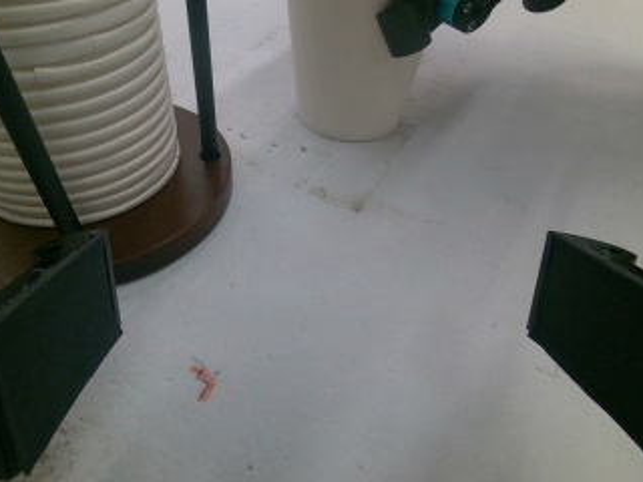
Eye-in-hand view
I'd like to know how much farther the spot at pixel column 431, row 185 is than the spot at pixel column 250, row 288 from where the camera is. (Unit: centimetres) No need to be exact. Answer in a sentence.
The spot at pixel column 431, row 185 sits 5 centimetres further back.

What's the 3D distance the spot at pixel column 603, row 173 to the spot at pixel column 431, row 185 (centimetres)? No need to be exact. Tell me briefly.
9 centimetres

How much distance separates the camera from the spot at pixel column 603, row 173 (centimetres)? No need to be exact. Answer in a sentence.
The camera is 22 centimetres from the spot at pixel column 603, row 173.

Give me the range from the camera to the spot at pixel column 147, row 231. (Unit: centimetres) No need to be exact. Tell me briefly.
Estimated at 14 centimetres.

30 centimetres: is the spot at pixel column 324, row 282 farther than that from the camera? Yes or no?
no

